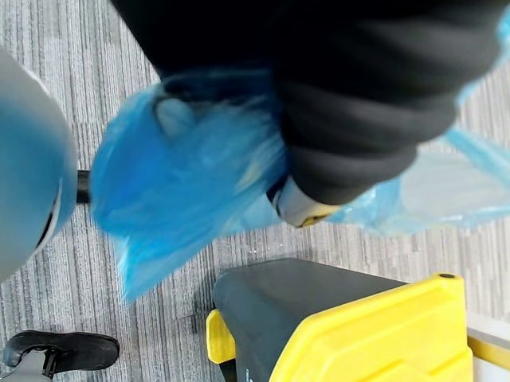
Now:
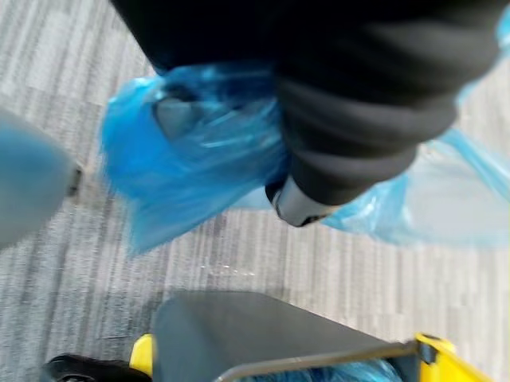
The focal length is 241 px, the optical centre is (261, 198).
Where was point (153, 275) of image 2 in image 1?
[204, 263]
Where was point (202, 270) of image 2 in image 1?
[241, 250]
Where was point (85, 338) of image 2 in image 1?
[165, 321]
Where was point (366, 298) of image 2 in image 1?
[383, 243]
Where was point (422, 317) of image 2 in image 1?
[435, 249]
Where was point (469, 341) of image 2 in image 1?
[479, 261]
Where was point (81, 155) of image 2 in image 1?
hidden
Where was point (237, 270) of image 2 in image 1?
[269, 244]
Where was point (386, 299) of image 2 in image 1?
[401, 241]
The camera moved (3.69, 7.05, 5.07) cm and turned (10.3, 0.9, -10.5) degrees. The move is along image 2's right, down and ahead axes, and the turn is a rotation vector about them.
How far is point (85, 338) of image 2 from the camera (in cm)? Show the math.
Same point in image 1: (165, 321)
Lens distortion: small
With the camera's turn undone = (165, 321) rotated by (-10.3, -0.9, 10.5) degrees = (122, 359)
Parallax in x = 122 - 85 = 37 px
Pixels from centre = 122 - 261 = -139 px
Depth = (focal length * move right - pixels from centre * move ahead) / parallax = (241 * 3.69 - (-139) * 5.07) / 37 = (889.29 - (-704.73)) / 37 = 1594.02 / 37 = 43.1 cm
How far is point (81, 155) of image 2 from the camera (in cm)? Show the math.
Same point in image 1: hidden, so can't triangulate
Depth ≈ 46.6 cm
